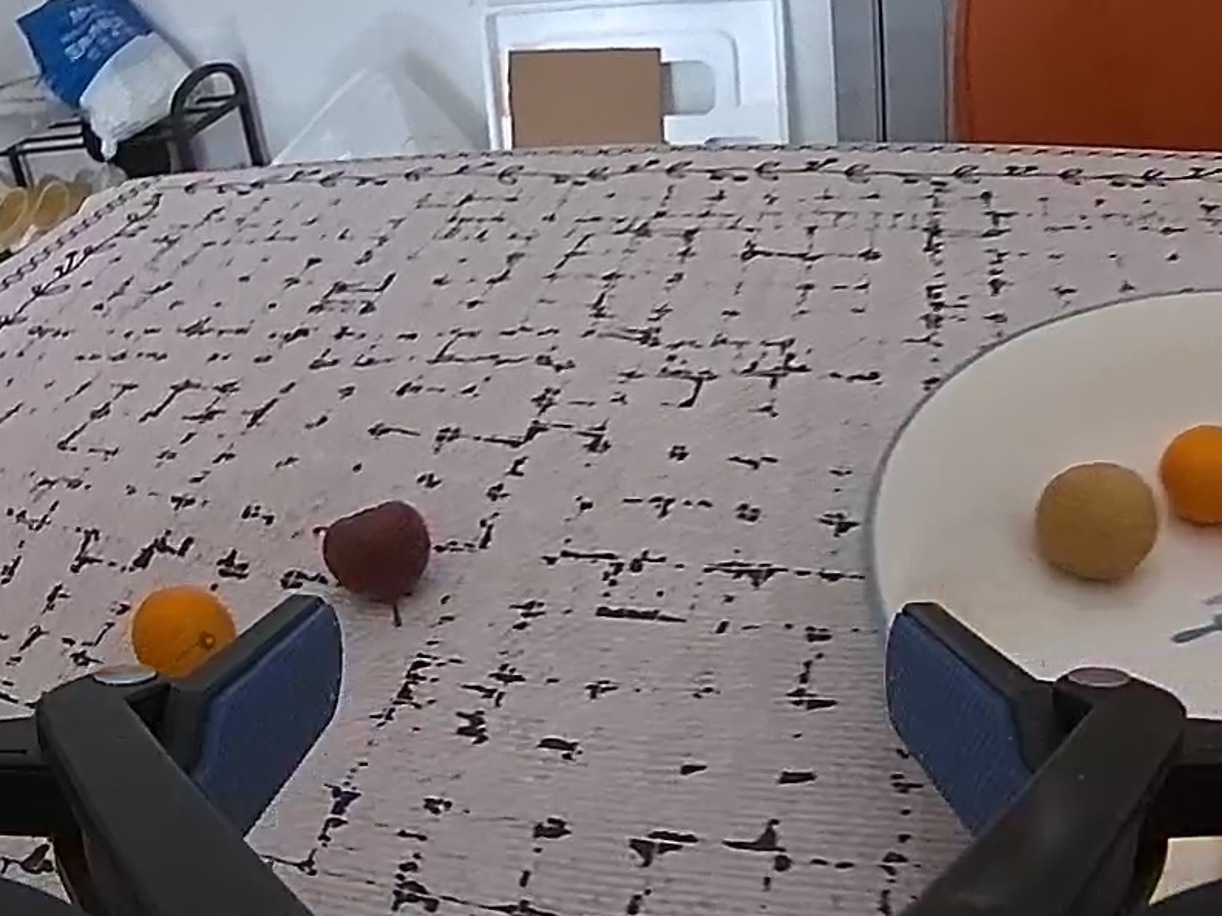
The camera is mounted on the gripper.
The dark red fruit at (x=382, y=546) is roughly 2.6 centimetres across.
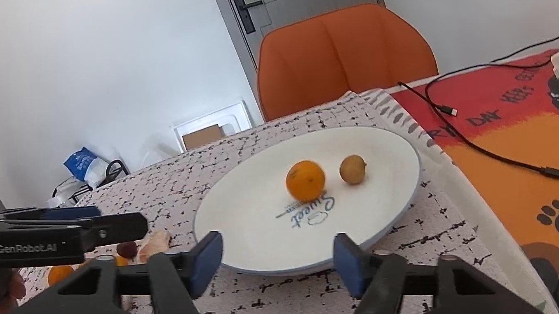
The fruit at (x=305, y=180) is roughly 3.7 centimetres across.
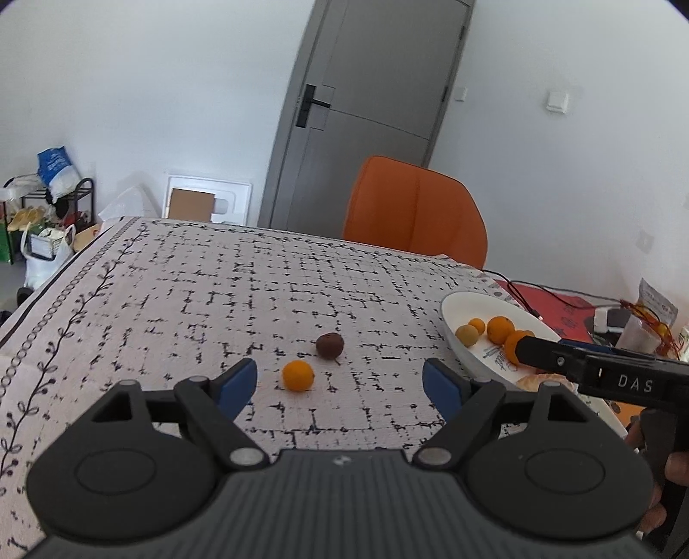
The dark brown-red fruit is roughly 2.4 centimetres across.
